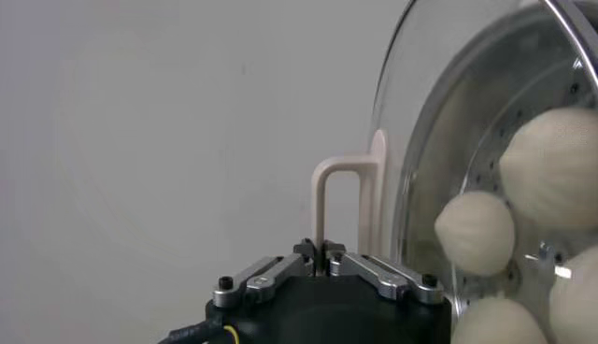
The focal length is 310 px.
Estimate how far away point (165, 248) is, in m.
0.60
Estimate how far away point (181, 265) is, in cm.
59.5
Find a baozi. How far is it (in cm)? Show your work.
Position in the image: (477, 232)
Edges: (460, 195), (496, 274)
Size in the image = √((496 - 460)² + (274 - 195)²) = 87 px
Real size ≈ 7.4 cm
Distance = focal length · real size / size in the image = 310 · 7.4 / 87 = 26.4 cm
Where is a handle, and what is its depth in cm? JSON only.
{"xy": [336, 183], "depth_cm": 55.8}
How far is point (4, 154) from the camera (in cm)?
59.8
